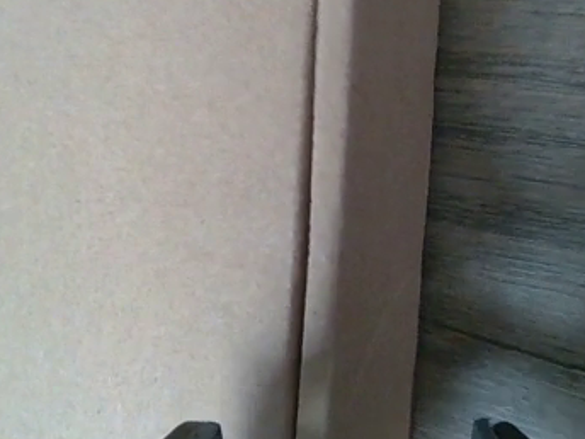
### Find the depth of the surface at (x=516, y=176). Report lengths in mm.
Approximately 107 mm.

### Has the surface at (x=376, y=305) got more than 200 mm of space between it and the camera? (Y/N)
N.

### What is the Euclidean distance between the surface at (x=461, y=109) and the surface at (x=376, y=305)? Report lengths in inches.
Approximately 1.4 in.

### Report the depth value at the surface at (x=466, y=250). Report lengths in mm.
Approximately 114 mm.

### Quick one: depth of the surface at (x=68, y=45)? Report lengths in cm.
Approximately 12.3 cm.

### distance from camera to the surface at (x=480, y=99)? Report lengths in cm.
Approximately 11.0 cm.

